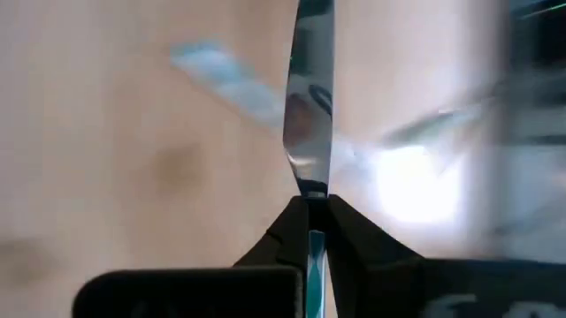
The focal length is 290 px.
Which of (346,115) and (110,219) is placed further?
(346,115)

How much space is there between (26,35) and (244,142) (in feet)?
0.51

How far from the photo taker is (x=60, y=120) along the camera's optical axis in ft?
0.60

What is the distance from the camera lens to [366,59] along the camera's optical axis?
1.089ft

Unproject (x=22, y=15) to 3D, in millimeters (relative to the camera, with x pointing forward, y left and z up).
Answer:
(170, 158, 86)

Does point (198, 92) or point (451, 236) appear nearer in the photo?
point (198, 92)

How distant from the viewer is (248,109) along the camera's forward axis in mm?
254

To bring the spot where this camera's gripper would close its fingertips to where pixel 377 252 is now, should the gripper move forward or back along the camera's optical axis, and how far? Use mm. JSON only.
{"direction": "back", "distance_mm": 45}

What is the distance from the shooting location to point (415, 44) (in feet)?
1.25

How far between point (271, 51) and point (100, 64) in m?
0.14

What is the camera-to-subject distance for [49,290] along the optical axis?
18.4 cm

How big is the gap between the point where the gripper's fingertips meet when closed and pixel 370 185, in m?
0.26

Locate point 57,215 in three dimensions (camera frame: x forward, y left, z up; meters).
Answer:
(0.184, 0.149, -0.036)

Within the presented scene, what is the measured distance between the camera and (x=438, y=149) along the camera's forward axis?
1.390 ft

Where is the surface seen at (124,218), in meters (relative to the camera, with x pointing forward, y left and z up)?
(0.205, 0.118, -0.043)

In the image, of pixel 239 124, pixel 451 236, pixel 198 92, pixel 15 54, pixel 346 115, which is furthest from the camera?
pixel 451 236

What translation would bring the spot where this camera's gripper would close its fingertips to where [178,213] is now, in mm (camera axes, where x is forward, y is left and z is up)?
(117, 97, -24)

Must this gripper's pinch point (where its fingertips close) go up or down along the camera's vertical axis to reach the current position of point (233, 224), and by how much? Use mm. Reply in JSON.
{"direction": "down", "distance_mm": 39}

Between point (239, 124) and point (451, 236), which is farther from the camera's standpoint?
point (451, 236)

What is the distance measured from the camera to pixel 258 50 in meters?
0.26

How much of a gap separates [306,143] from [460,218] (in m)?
0.47

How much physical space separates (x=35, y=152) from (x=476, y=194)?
585mm

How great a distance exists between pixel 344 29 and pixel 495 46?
36.0 centimetres

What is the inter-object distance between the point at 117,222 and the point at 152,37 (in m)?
0.14

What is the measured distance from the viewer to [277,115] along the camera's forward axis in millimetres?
271

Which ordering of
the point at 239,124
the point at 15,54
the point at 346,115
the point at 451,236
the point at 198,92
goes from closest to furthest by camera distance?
the point at 15,54 → the point at 198,92 → the point at 239,124 → the point at 346,115 → the point at 451,236

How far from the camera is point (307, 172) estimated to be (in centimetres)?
10.3
